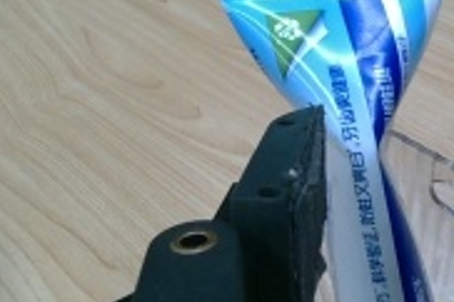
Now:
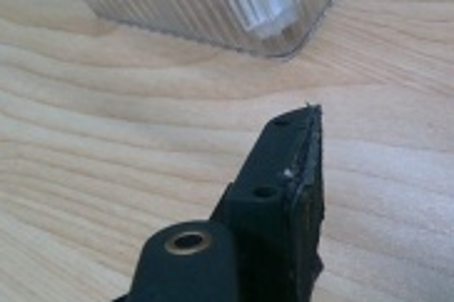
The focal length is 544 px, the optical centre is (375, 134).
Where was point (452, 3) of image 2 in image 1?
out of view
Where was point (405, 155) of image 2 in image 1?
out of view
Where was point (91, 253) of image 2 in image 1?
out of view
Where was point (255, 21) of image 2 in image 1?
out of view
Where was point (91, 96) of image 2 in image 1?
out of view
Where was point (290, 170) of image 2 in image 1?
on the gripper
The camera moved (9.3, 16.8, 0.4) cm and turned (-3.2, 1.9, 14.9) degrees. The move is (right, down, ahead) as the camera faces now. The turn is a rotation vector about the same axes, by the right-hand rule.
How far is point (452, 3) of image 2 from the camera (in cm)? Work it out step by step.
In image 1: out of view, so can't triangulate
Estimated depth ≈ 18.8 cm
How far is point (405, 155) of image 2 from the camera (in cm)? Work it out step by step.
In image 1: out of view, so can't triangulate
Estimated depth ≈ 15.6 cm
